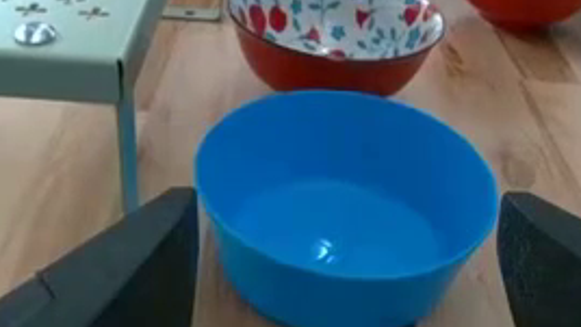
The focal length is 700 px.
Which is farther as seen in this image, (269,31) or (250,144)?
(269,31)

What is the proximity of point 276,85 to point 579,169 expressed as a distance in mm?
177

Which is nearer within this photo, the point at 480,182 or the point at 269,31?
the point at 480,182

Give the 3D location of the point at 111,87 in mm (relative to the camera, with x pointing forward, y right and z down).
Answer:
(170, -43, -19)

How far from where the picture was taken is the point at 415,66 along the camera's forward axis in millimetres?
371

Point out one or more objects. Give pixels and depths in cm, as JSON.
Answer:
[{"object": "blue bowl", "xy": [343, 208], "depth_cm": 33.2}]

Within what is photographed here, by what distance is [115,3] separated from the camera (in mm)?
192

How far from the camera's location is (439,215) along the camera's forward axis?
31.6 centimetres

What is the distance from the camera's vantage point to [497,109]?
1.450 feet

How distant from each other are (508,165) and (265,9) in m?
0.17

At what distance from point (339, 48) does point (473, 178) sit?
0.478 feet

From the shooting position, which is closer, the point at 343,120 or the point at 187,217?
the point at 187,217

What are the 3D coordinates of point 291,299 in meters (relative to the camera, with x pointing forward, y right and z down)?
(0.265, 0.000, 0.050)

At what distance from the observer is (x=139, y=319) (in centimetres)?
7.8

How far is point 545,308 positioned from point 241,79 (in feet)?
1.20

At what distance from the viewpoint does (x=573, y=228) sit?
0.302 feet

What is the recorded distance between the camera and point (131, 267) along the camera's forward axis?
0.08 metres

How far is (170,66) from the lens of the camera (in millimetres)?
452
